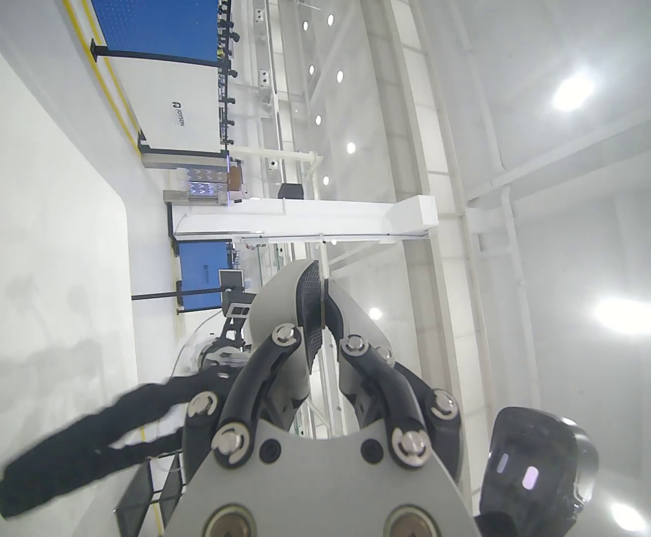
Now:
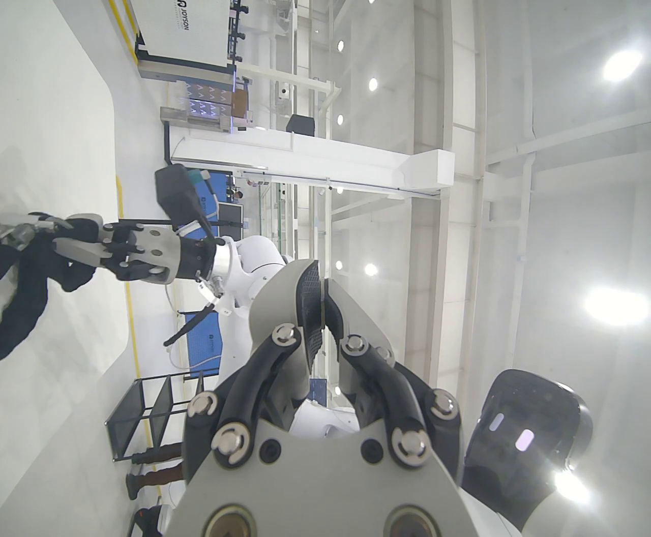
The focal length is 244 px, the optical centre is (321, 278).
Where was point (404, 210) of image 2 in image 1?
[397, 253]
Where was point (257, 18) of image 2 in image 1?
[243, 106]
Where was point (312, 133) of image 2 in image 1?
[302, 197]
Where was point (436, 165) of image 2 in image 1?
[419, 209]
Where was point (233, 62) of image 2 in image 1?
[225, 146]
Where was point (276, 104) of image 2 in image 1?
[267, 175]
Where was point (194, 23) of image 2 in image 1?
[189, 120]
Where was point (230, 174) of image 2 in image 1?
[229, 241]
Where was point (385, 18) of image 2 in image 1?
[353, 93]
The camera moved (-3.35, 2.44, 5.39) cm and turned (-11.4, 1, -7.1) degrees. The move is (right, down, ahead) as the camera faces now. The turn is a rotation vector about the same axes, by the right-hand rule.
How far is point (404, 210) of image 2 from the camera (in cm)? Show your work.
Match in image 1: (397, 253)
Lens distortion: small
Corrected for the turn = (397, 253) rotated by (11.4, -1, 7.1) degrees = (401, 213)
Disparity in x = 401 - 404 = -3 px, too small to triangulate
Depth ≈ 444.7 cm
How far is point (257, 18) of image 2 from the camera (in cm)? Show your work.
Match in image 1: (243, 106)
Lens distortion: too large to triangulate
Depth ≈ 403.1 cm
